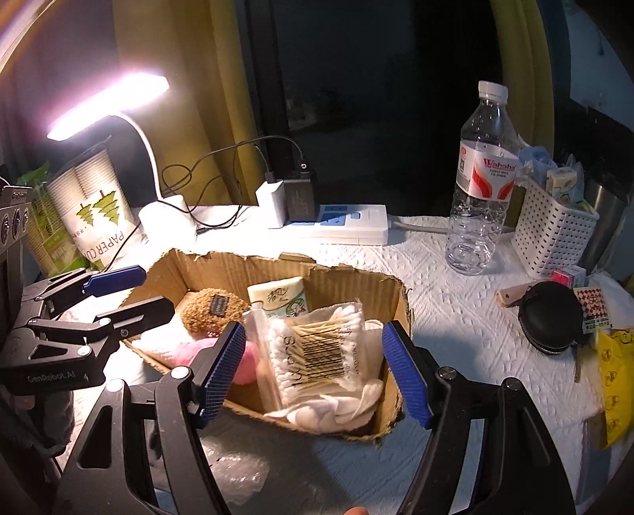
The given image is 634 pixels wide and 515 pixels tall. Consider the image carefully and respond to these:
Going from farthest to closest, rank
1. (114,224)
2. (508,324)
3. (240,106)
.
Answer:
(240,106) > (114,224) > (508,324)

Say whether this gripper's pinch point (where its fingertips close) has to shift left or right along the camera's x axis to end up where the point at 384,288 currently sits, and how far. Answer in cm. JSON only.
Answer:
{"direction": "right", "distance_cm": 5.7}

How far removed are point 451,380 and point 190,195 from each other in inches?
22.81

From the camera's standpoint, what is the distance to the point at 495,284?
240mm

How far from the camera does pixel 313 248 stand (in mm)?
333

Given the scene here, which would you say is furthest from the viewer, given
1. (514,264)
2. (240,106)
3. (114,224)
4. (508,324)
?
(240,106)

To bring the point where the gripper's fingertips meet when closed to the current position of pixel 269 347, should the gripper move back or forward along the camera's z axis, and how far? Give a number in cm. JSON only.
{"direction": "forward", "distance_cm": 4.2}

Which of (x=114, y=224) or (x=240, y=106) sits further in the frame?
(x=240, y=106)

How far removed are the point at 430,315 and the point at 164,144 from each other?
57.6 centimetres

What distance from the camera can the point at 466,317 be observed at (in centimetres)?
21.6

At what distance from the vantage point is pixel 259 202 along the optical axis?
1.059 feet

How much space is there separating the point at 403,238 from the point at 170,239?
37.8 centimetres

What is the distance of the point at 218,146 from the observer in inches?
19.50

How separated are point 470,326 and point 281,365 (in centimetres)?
19.0

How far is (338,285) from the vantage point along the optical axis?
20.9 cm

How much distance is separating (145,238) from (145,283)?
245 mm

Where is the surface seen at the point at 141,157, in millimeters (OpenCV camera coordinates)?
(-434, -254, 461)

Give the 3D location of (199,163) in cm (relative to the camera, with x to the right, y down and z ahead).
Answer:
(-25.6, -21.5, 47.6)

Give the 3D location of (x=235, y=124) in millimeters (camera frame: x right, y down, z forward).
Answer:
(-168, -286, 445)

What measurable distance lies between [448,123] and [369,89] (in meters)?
0.22

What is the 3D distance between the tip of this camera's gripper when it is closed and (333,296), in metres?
0.09

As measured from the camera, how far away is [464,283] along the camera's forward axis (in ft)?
0.83

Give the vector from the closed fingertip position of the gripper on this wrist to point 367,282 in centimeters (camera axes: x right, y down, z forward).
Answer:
(4.3, -1.7, 7.0)

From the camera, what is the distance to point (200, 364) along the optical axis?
0.08 metres

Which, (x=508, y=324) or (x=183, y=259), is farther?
(x=183, y=259)

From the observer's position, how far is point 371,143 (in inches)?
23.03

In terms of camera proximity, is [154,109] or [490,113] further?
[154,109]
